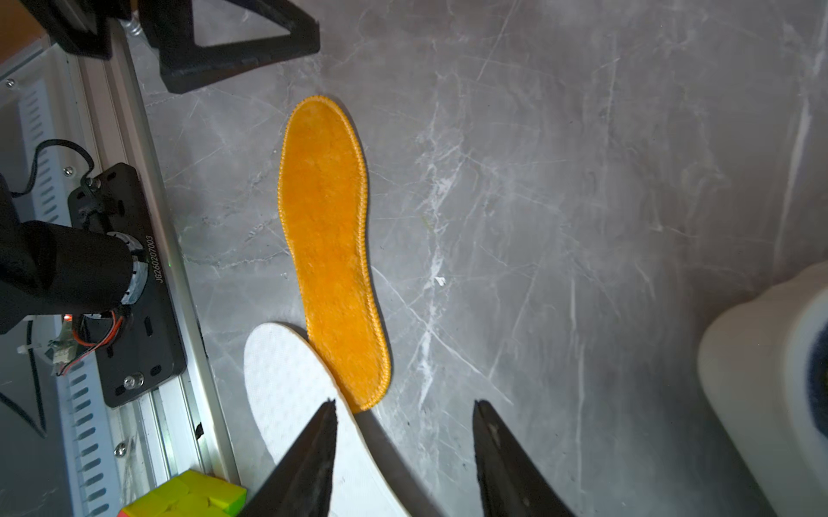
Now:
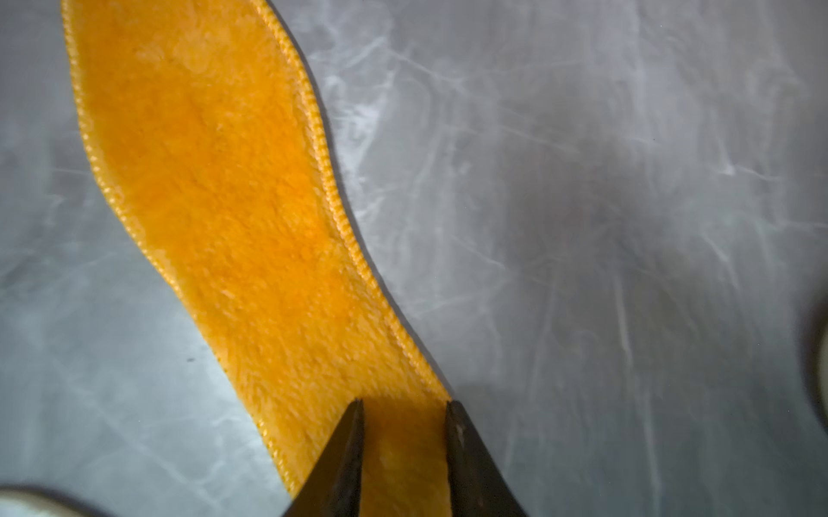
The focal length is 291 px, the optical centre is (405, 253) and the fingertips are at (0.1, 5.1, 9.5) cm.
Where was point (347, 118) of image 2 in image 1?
[435, 184]
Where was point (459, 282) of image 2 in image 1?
[482, 269]
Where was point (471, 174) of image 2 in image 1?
[494, 216]
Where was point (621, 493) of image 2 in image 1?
[559, 395]
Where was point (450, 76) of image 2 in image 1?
[490, 166]
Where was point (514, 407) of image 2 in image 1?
[503, 336]
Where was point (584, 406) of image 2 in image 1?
[543, 345]
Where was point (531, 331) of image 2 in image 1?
[517, 300]
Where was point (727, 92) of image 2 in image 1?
[665, 181]
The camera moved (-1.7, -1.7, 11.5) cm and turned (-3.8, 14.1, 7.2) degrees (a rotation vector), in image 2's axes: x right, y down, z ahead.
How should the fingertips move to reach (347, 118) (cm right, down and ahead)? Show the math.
Same point in image 1: (435, 184)
Lens distortion: small
Without the rotation = (435, 184) rotated by (3.8, -14.1, -7.2) degrees = (353, 164)
Shift in y = 164 - 118 = 46 px
Pixels from centre = 164 - 253 = -89 px
Depth = (focal length · move down - pixels from centre · move ahead) / shift = (291 · (-1.7) - (-89) · 11.5) / 46 = (-494.7 - (-1023.5)) / 46 = 528.8 / 46 = 11.5 cm
Right of the camera ≈ -2.3 cm
Down from the camera ≈ -5.0 cm
Offset = (right, down, depth) - fingertips = (-2.3, -5.0, 11.5) - (0.1, 5.1, 9.5) = (-2.4, -10.1, 2.0) cm
Between the fingers? no
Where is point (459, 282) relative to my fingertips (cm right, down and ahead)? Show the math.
Same point in image 1: (482, 269)
Lens distortion: small
Without the rotation = (482, 269) rotated by (3.8, -14.1, -7.2) degrees = (409, 244)
Shift in x = 409 - 459 = -50 px
Pixels from centre = 409 - 405 = 4 px
Depth = (focal length · move right - pixels from centre · move ahead) / shift = (291 · (-1.7) - 4 · 11.5) / (-50) = (-494.7 - 46) / (-50) = -540.7 / (-50) = 10.8 cm
Right of the camera = (x - centre x) · depth / focal length = (459 - 405) · 10.8 / 291 = 2.0 cm
Down from the camera = (y - centre y) · depth / focal length = (282 - 253) · 10.8 / 291 = 1.1 cm
Offset = (right, down, depth) - fingertips = (2.0, 1.1, 10.8) - (0.1, 5.1, 9.5) = (1.9, -4.0, 1.3) cm
Between the fingers? no
